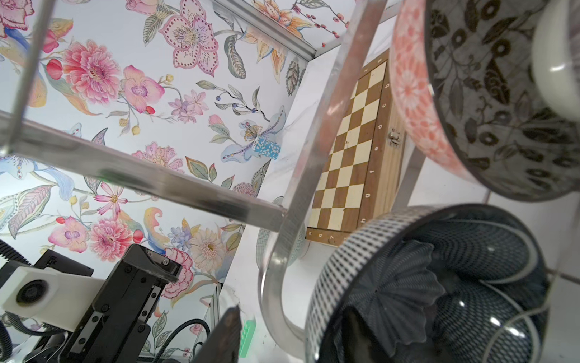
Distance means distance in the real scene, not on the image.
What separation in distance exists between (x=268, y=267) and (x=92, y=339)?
0.255 m

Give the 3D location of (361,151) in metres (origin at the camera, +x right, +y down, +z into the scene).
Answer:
(0.086, -0.034, 0.290)

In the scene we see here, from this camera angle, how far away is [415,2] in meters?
0.083

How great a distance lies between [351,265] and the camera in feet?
0.275

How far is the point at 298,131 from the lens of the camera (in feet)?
1.913

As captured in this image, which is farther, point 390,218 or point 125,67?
point 125,67

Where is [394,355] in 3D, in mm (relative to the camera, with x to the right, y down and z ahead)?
(58, 92, 135)

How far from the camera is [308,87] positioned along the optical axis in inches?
24.13

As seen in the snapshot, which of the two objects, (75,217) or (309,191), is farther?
(75,217)

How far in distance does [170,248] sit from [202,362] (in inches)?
30.17

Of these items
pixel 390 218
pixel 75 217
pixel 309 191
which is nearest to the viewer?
pixel 390 218

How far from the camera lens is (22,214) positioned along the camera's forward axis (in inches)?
23.30

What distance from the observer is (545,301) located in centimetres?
10.5

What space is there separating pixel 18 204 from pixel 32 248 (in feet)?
0.371

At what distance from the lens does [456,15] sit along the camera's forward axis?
5.14 inches

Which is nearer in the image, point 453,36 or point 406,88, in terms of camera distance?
point 406,88

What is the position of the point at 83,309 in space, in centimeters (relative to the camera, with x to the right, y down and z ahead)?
(-22.1, 12.8, 25.5)

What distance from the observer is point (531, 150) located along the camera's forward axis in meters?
0.124

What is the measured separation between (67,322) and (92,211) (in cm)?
50.9

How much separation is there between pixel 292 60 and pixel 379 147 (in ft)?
1.837

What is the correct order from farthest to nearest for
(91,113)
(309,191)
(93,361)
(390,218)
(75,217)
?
1. (75,217)
2. (91,113)
3. (93,361)
4. (309,191)
5. (390,218)

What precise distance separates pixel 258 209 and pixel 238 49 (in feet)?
2.179

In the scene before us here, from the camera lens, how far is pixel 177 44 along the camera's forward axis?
0.619 m
